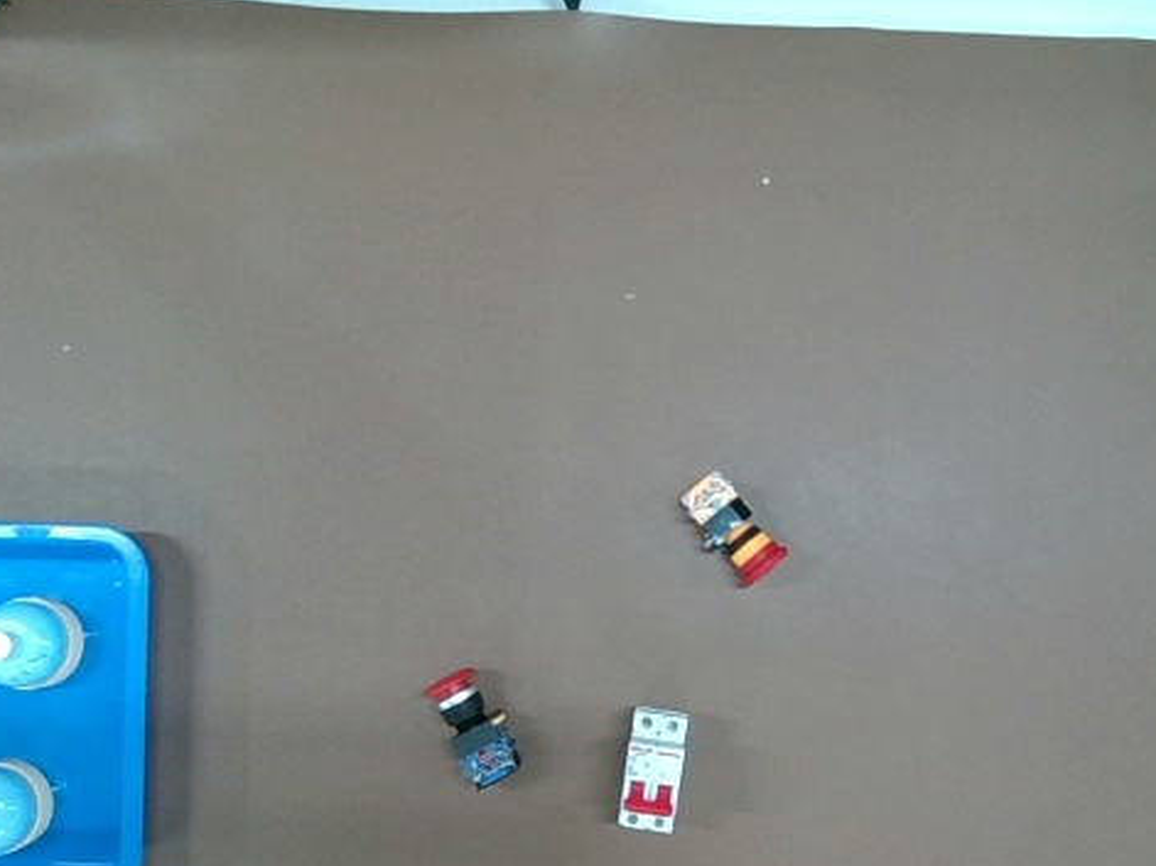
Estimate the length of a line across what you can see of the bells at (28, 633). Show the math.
Actual span ≈ 6.3 cm
Edges: (28, 597), (28, 690)
Span in pixels = 690 - 597 = 93 px
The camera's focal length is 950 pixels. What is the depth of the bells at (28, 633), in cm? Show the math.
Distance = focal length * actual span / span in pixels = 950 * 6.3 / 93 = 64.4 cm
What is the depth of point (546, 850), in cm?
66.5
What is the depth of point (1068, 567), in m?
0.667
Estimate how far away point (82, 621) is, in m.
0.667
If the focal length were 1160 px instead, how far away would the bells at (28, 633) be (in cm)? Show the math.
Distance = focal length * actual span / span in pixels = 1160 * 6.3 / 93 = 78.6 cm
